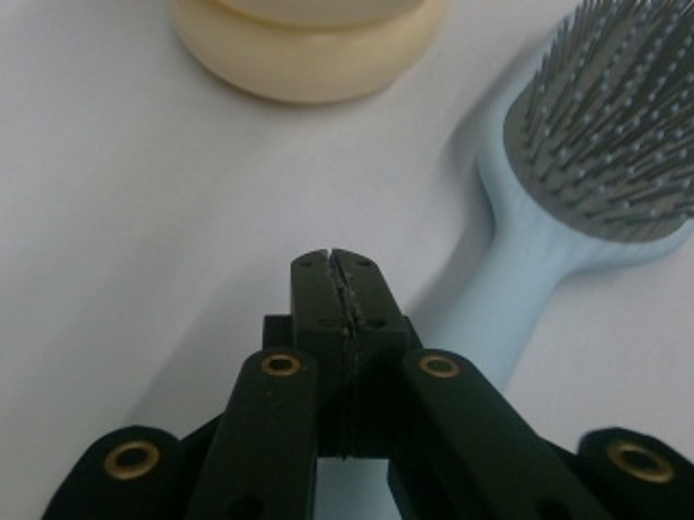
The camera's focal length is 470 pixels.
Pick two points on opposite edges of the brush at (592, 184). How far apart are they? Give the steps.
Physical size: about 7.9 cm
Endpoints: (510, 78), (650, 258)
Apparent size = sqrt((650 - 510)^2 + (258 - 78)^2) = 228 px
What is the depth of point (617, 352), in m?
0.14
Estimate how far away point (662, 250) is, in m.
0.14
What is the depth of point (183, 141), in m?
0.17
